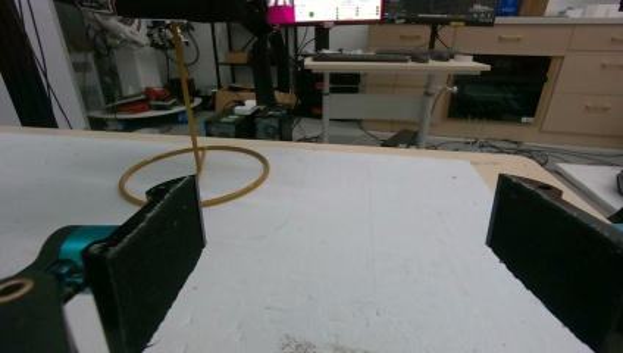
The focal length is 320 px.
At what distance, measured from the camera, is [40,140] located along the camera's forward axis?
461 mm

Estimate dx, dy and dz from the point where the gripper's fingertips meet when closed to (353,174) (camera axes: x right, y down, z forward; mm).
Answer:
(38, -8, 247)

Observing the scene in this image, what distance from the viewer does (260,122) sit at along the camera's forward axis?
1.739 meters

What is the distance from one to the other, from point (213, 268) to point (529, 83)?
266.3cm

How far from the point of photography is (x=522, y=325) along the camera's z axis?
179 mm

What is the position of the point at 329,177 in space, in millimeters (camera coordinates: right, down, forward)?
(20, 2, 352)

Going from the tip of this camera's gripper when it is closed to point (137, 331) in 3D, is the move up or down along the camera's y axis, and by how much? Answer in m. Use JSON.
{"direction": "down", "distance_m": 0.023}

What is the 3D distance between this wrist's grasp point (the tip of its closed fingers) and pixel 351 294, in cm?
11.3

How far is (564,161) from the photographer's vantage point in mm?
2079

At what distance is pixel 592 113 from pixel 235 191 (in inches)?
109.97

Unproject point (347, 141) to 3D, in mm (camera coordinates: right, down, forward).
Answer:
(271, -254, 2405)

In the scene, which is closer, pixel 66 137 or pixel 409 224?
pixel 409 224

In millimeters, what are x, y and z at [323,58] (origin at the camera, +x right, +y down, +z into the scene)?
(58, -539, 1462)

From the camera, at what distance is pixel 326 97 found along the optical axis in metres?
1.792

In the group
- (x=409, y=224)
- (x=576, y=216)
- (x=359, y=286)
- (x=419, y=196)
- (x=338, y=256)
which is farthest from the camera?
(x=419, y=196)

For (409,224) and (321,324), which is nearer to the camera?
(321,324)

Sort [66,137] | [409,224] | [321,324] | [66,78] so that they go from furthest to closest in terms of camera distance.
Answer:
[66,78] > [66,137] > [409,224] > [321,324]

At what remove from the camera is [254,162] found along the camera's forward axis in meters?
0.388

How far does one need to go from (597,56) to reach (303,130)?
2050 mm

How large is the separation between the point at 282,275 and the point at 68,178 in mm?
288

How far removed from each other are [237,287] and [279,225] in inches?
2.89

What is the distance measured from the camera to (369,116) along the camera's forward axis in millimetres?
1894

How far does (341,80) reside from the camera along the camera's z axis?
2.651 m

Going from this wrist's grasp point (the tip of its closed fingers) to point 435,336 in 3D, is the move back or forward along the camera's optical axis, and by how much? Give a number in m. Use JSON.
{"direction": "forward", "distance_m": 0.061}

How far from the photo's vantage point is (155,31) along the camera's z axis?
8.478ft

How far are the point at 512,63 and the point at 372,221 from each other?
8.173ft

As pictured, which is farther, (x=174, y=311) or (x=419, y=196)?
(x=419, y=196)
